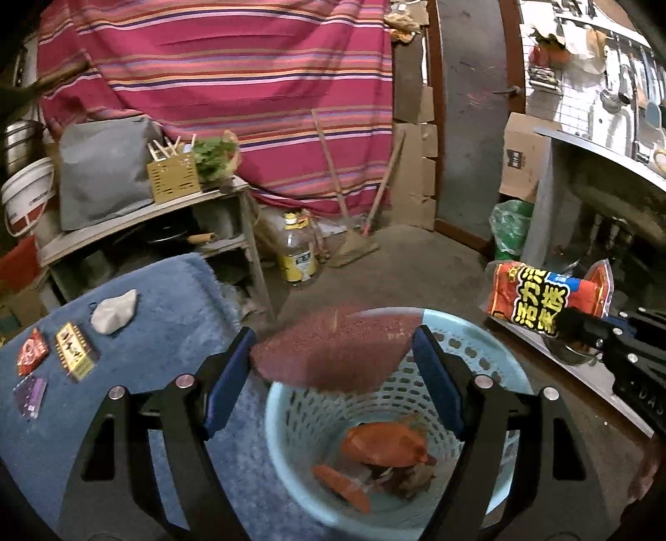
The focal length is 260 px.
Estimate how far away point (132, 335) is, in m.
0.25
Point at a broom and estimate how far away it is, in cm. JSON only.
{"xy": [354, 246], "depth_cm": 138.2}
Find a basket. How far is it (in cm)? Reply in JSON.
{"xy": [174, 177], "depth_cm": 63.1}
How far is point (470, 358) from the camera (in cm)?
26.1
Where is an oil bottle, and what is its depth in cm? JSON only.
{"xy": [296, 250], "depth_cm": 110.6}
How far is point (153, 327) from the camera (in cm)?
26.8
